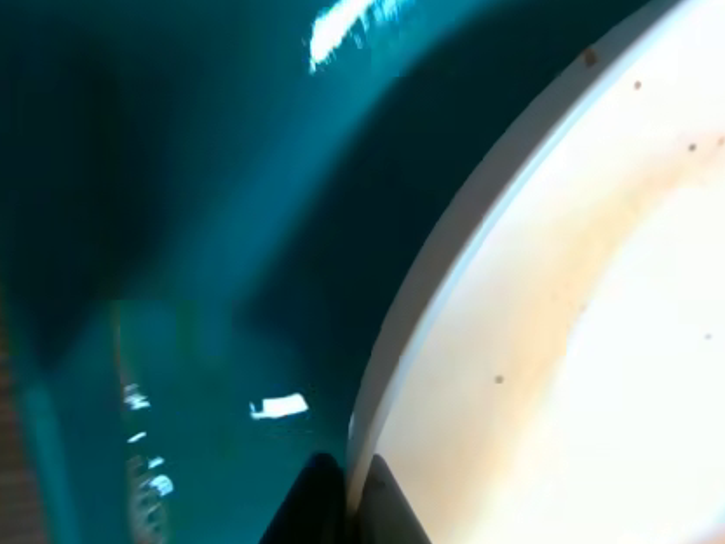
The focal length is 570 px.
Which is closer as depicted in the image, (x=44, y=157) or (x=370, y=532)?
(x=370, y=532)

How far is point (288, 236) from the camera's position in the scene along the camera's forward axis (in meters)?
0.111

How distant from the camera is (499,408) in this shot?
0.109 metres

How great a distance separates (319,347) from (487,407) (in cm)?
3.6

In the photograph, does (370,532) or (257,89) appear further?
(257,89)

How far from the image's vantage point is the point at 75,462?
4.66 inches

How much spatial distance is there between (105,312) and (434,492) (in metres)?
0.073

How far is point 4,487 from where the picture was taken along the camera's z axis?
118mm

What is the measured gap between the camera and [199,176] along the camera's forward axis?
103 millimetres

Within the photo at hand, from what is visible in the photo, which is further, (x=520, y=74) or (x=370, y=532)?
(x=520, y=74)

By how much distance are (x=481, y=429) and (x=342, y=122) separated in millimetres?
64

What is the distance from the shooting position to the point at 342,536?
74mm

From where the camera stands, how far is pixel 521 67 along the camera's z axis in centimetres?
11.0

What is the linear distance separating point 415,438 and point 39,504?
86 millimetres

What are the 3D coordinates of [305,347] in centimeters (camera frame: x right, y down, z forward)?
(-1.2, 1.6, 12.0)

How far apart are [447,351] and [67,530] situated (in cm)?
9.7

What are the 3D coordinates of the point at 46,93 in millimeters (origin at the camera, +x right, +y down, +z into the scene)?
(-53, -30, 93)

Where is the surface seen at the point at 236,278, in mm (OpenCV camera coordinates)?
(-25, 1, 111)

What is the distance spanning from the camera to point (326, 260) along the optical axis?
0.374ft

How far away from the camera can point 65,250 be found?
4.04 inches
